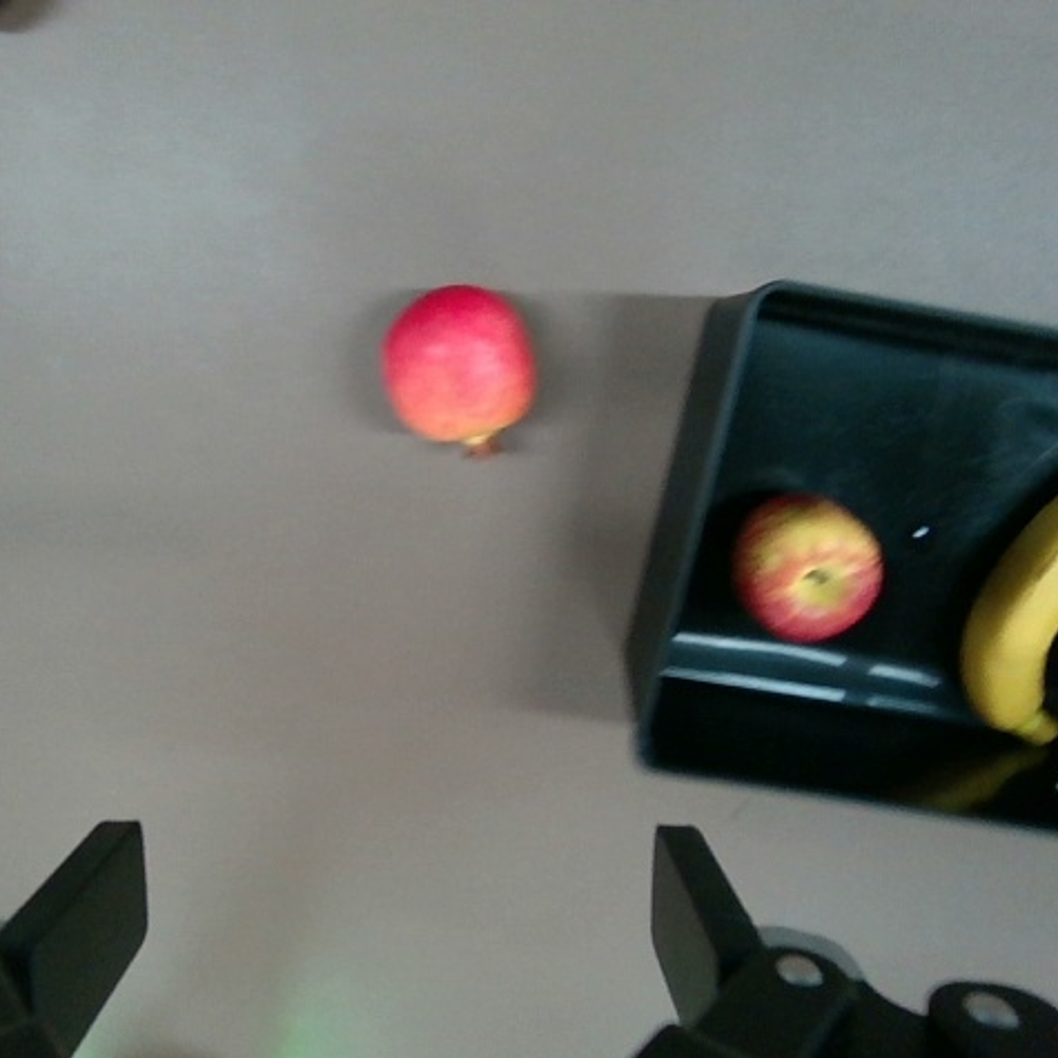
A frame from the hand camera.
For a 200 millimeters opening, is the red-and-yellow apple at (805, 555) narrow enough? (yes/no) Yes.
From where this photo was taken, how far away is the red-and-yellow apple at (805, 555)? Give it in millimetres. Approx. 432 millimeters.
